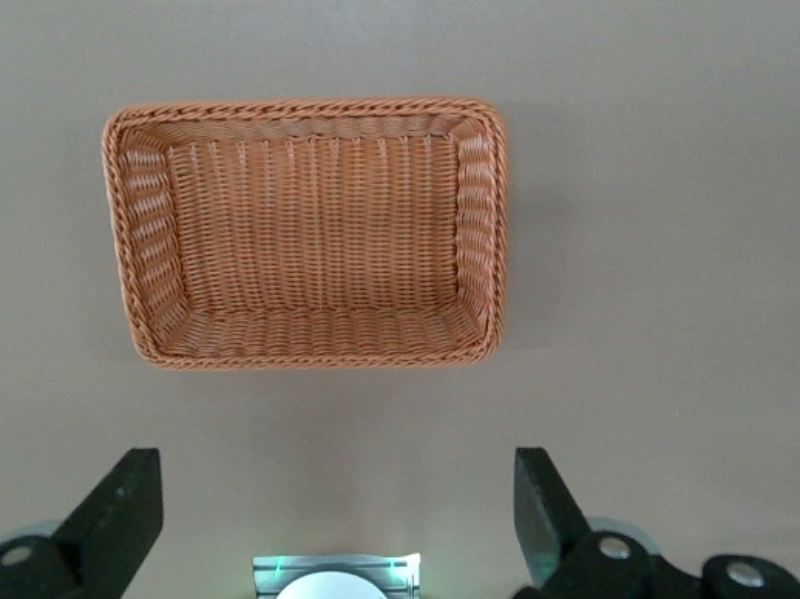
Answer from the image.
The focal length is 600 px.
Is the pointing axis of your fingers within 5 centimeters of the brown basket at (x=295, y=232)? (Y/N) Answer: N
